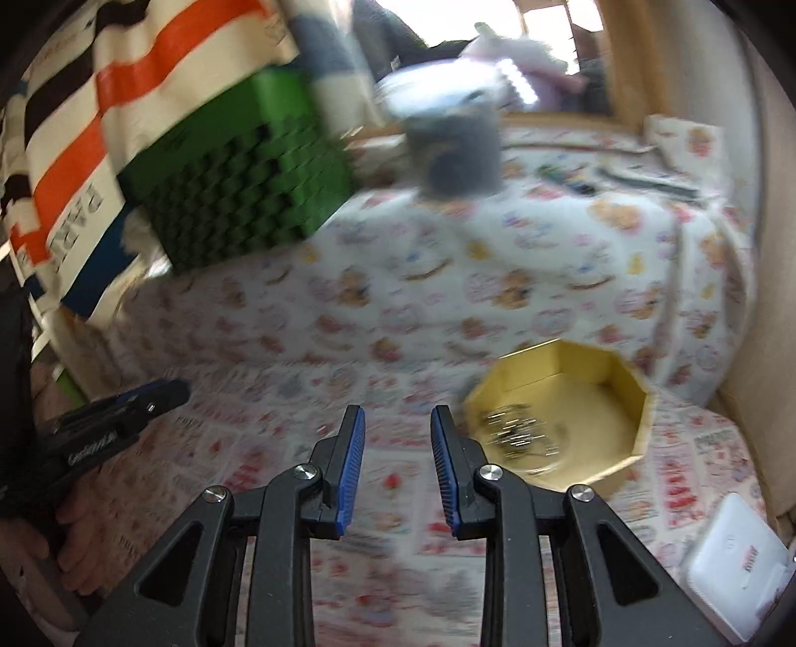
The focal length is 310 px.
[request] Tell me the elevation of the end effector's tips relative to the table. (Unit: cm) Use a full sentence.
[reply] The tool tip's height over the table is 9.1 cm.
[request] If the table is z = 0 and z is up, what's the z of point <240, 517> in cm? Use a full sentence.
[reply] Point <240, 517> is 13.1 cm above the table.
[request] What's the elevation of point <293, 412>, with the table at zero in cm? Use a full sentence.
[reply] Relative to the table, the height of point <293, 412> is 0.0 cm.
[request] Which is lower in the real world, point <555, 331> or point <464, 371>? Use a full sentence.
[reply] Of point <555, 331> and point <464, 371>, point <464, 371> is lower.
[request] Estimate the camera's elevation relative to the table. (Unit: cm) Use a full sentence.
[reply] The camera is 19.7 cm above the table.
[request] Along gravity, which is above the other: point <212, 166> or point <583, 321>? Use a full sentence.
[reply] Of point <212, 166> and point <583, 321>, point <212, 166> is higher.
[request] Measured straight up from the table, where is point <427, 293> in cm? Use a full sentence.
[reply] Relative to the table, the height of point <427, 293> is 7.2 cm.
